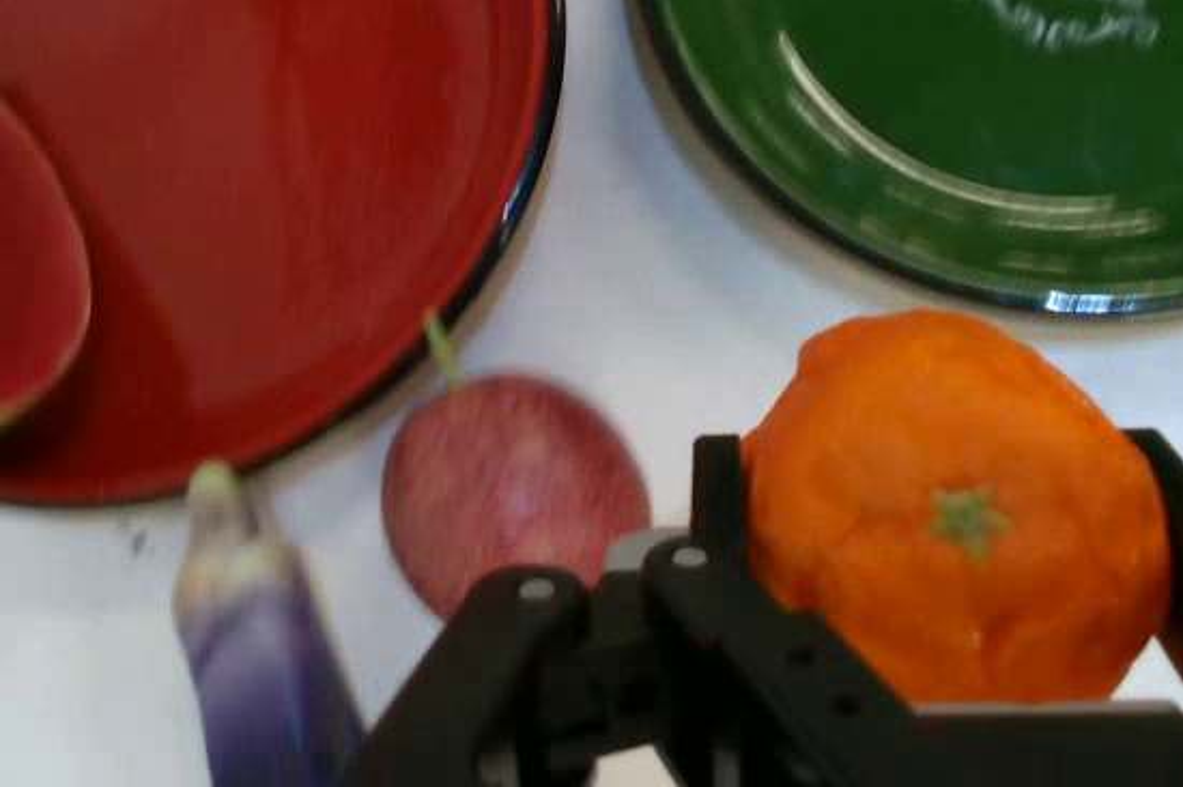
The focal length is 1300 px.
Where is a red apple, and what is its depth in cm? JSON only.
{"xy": [510, 487], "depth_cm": 28.8}
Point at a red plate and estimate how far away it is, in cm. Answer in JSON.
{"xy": [280, 119], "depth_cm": 36.7}
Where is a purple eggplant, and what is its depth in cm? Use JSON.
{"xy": [263, 661], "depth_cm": 30.2}
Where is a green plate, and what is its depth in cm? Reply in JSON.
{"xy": [1012, 13], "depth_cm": 34.8}
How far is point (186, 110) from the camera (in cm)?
37.1
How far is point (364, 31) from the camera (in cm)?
36.8
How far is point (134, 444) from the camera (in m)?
0.343
